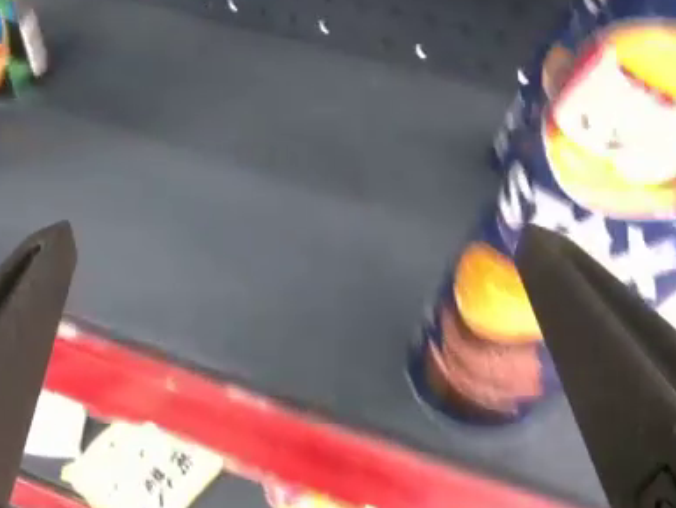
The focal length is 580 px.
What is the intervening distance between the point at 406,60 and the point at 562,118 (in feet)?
1.04

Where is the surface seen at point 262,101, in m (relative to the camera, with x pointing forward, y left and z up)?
(0.396, 0.053, 0.105)

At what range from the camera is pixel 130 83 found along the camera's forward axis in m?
0.39

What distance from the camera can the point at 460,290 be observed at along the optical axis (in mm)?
215

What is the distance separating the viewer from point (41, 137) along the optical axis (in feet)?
1.11

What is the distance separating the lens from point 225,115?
38.0cm

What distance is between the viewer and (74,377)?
0.26m

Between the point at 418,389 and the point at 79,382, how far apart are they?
0.522 feet

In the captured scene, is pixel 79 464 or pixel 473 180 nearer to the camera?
pixel 473 180

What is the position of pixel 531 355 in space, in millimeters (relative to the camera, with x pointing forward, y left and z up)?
(210, -65, -35)

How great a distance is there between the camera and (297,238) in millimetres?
322

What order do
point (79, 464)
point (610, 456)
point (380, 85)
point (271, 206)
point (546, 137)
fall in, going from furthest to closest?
point (79, 464), point (380, 85), point (271, 206), point (546, 137), point (610, 456)

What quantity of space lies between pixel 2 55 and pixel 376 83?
253 millimetres

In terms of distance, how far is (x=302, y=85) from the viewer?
0.42 meters

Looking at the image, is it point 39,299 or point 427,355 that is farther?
point 427,355

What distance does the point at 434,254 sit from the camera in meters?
0.33

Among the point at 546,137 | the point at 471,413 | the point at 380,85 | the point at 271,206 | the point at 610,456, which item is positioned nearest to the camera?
the point at 610,456

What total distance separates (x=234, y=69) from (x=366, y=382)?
0.26m

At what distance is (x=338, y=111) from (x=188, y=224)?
0.475 feet

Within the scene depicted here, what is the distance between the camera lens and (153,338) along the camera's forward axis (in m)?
0.27

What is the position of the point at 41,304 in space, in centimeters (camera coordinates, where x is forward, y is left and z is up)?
(9.9, 5.4, -0.9)

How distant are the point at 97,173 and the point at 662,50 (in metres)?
0.29

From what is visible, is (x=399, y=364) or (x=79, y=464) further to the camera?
(x=79, y=464)
